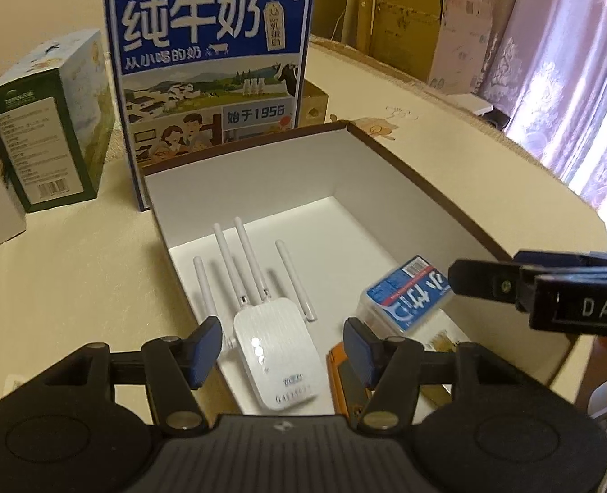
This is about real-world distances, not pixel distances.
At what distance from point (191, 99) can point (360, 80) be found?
0.628 m

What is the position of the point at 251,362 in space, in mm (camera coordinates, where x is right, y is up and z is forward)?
(-39, -90, 247)

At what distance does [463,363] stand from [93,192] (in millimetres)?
480

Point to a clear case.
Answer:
[406,300]

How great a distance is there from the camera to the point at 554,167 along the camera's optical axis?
126.3 centimetres

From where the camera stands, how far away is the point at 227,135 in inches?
15.38

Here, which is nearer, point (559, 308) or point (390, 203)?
point (559, 308)

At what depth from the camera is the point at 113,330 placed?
289 millimetres

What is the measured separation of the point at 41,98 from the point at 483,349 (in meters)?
0.459

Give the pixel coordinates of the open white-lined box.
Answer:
(246, 190)

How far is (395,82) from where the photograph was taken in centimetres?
85.9

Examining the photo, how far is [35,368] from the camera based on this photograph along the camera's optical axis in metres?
0.241

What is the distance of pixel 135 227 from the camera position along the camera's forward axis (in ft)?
1.261

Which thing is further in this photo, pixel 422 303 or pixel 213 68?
pixel 213 68

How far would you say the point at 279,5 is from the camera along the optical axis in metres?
0.296

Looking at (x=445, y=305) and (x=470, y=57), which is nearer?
(x=445, y=305)

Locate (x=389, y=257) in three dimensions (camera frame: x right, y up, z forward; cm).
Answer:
(10.3, -1.4, 39.5)

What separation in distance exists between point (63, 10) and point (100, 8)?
0.404 feet

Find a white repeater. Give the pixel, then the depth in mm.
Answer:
(276, 353), 255 mm

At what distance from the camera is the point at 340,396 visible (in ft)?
0.868
